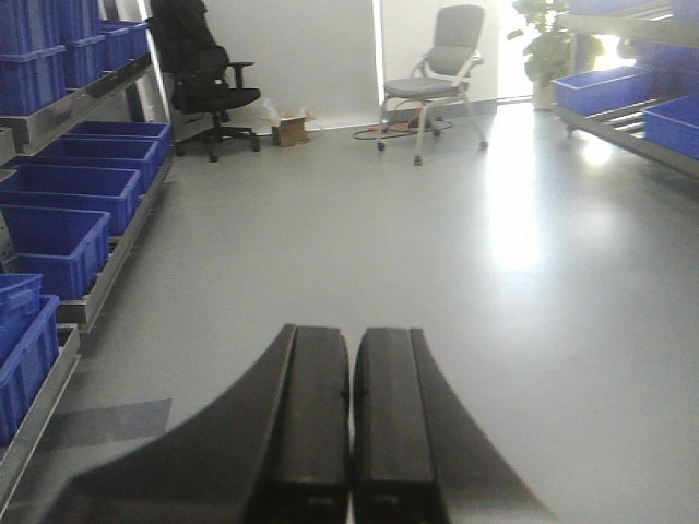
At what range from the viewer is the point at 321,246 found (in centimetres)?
241.5

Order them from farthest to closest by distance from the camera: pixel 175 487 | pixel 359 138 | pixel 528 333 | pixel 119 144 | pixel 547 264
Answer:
pixel 359 138
pixel 119 144
pixel 547 264
pixel 528 333
pixel 175 487

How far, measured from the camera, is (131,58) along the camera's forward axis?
2.72 meters

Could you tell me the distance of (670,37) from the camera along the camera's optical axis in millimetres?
2372

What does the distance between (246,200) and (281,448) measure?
3024 mm

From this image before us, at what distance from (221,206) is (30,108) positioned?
1.56 meters

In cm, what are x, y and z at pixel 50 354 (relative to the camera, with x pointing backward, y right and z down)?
(-134.1, -70.4, 28.8)

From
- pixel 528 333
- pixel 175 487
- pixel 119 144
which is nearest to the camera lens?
pixel 175 487

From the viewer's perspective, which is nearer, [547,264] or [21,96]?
[21,96]

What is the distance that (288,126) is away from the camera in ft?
13.20

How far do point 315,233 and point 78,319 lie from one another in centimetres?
117.2

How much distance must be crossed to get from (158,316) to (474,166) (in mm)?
2074

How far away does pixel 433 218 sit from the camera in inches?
101.63

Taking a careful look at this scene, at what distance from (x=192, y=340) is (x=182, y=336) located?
4.3 centimetres

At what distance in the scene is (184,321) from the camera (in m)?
1.93

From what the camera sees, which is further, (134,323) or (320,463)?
(134,323)

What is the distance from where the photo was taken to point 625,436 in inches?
50.85

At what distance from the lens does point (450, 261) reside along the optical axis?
2177 mm

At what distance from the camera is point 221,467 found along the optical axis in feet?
0.23

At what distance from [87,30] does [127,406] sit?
132.5 centimetres

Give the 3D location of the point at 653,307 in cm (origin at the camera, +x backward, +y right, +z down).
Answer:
(-175.7, 102.6, 22.6)

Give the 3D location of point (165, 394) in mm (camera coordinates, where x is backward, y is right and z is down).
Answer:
(-1569, -494, 455)

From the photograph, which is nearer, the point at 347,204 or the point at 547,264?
the point at 547,264
